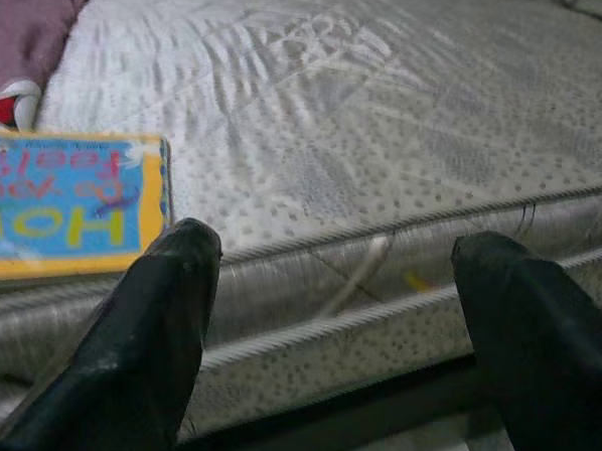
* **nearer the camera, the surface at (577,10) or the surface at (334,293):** The surface at (334,293)
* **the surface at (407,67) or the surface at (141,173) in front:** The surface at (141,173)
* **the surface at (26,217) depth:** 30.0 cm
